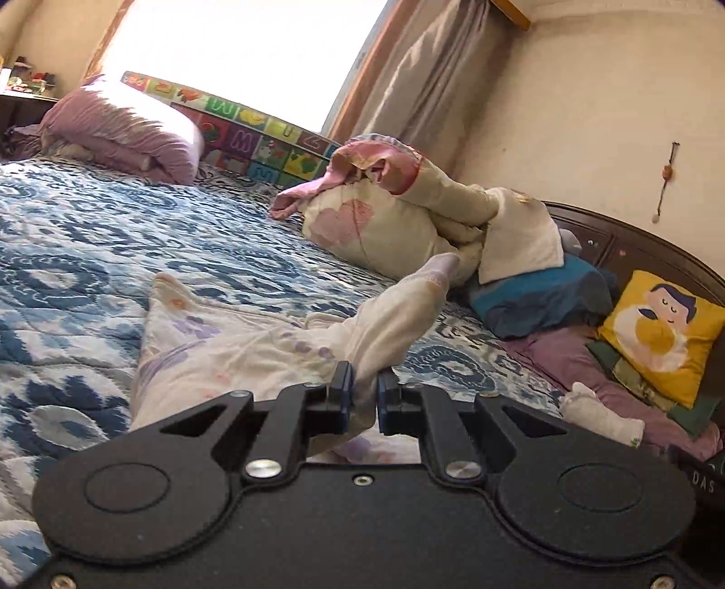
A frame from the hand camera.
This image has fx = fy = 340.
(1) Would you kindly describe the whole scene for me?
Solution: A black gripper is at a bed with a blue and white patterned cover, where a pale cloth with soft coloured prints lies in front of it. Bundled bedding and pillows are piled around the bed, including a yellow pillow with a cartoon figure by the dark headboard. Bright light comes through a large window with a curtain beside it.
(2) What's the depth of the dark headboard at <634, 245> in this frame? Round it. Say it as you would aloud.
Solution: Ninety-one centimetres
(3) Depth order question: does the purple pillow at <122, 132> come after the spot at pixel <205, 134> going away from the camera?
Solution: No
(4) Camera-to-spot at <602, 417> range? Round it. Say it as you would aloud.
Solution: Forty-six centimetres
(5) Which of the two, the rolled floral duvet at <389, 218> or the spot at pixel <297, 63>, is further from the camera?
Solution: The spot at pixel <297, 63>
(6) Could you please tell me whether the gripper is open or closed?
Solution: The gripper is mostly closed, with its two fingers close together around some pale cloth.
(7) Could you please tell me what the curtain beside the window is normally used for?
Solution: It is normally used to block light and give privacy at the window.
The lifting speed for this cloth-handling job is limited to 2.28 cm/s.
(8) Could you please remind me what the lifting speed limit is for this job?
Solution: 2.28 cm/s
